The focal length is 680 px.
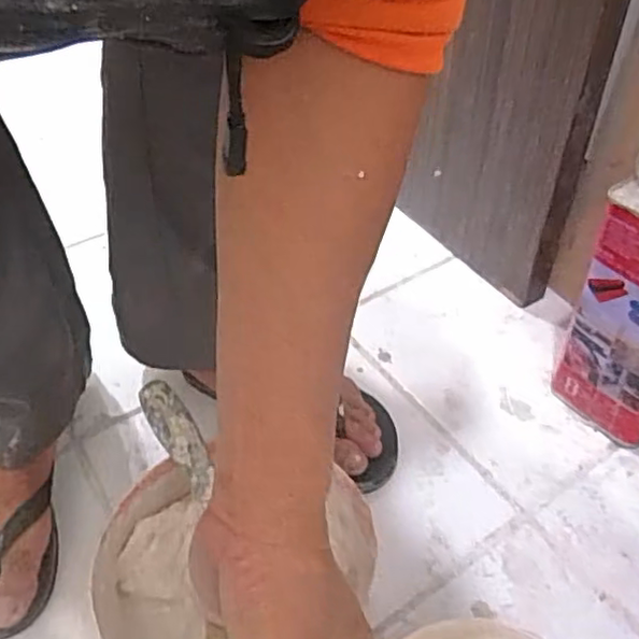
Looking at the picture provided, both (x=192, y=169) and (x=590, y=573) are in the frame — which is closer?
(x=192, y=169)

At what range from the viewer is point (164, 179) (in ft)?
1.69

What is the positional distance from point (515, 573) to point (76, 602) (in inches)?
13.86

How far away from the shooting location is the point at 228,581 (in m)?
0.30

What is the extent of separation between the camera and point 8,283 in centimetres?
53.1

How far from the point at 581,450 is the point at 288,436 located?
466mm

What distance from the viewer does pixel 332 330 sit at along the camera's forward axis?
30.3cm

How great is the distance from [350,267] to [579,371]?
446 millimetres

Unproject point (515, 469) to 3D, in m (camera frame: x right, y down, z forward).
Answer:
(0.185, 0.139, 0.651)

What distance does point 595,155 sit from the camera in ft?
2.29

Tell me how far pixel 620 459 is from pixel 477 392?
0.483 ft

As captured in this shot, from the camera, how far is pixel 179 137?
0.49 meters

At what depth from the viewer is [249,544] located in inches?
11.92

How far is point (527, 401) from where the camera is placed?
0.71 metres

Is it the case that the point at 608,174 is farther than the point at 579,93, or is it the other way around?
the point at 608,174

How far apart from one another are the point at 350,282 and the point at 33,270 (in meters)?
0.35

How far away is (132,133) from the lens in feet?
1.63

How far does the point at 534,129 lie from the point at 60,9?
1.897 ft

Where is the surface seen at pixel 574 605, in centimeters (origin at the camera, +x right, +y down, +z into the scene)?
(20.3, 22.5, 56.0)

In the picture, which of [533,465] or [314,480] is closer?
[314,480]

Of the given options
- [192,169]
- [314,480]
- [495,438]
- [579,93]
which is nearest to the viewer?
[314,480]

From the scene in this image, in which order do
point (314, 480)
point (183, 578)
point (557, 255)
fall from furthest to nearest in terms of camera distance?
point (557, 255) > point (183, 578) > point (314, 480)

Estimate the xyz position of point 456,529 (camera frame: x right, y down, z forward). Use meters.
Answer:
(0.120, 0.182, 0.611)
